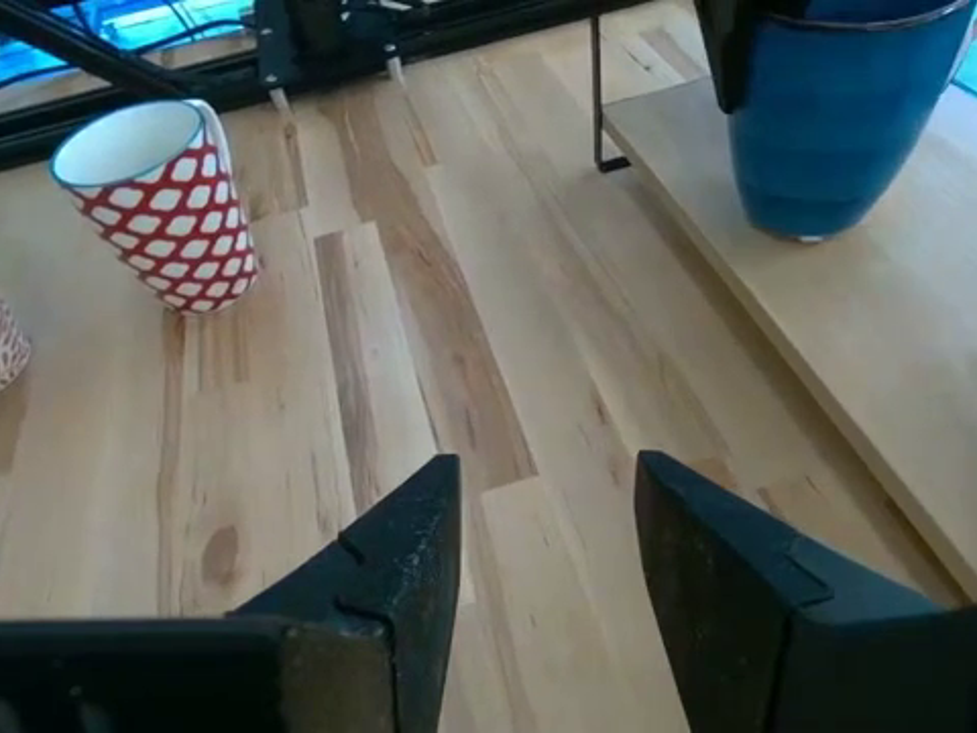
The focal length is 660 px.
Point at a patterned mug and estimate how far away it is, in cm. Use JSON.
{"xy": [171, 222], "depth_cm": 35.9}
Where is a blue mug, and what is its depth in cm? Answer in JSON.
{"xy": [849, 64], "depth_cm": 24.7}
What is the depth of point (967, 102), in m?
0.379
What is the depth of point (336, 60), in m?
0.582
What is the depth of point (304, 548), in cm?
30.5
